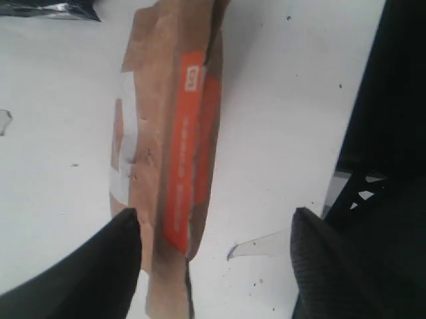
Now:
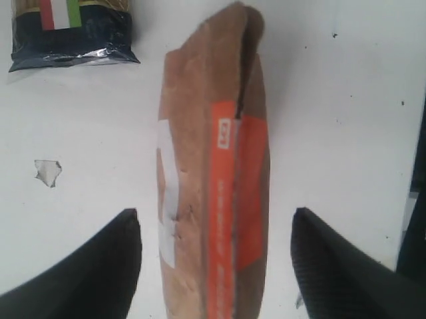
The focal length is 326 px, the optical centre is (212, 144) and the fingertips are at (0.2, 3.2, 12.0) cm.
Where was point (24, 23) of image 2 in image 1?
out of view
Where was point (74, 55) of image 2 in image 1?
[34, 6]
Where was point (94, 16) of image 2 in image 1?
out of view
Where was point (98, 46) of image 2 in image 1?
[59, 0]
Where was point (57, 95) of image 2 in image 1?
[13, 45]
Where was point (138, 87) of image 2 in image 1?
[98, 45]
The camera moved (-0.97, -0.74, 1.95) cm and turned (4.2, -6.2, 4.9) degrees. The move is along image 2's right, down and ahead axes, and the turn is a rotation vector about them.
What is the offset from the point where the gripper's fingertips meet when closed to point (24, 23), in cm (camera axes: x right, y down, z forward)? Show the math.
Same point in image 1: out of view, so can't triangulate
Depth: about 24.9 cm
Right of the camera: about -14.1 cm
Down from the camera: about -9.1 cm
Offset = (right, down, depth) - fingertips = (-14.1, -9.1, 24.9) - (0.2, 3.2, 12.0) = (-14.3, -12.3, 12.9) cm
Between the fingers? no
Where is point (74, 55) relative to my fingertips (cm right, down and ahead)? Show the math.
Same point in image 1: (34, 6)
Lens distortion: small
With the camera's turn undone = (34, 6) rotated by (-4.2, 6.2, -4.9) degrees = (72, 52)
Parallax in y = 52 - 55 = -3 px, too small to triangulate
Depth: about 24.7 cm
Right of the camera: about -10.3 cm
Down from the camera: about -6.7 cm
Offset = (right, down, depth) - fingertips = (-10.3, -6.7, 24.7) - (0.2, 3.2, 12.0) = (-10.5, -9.9, 12.7) cm
Between the fingers? no
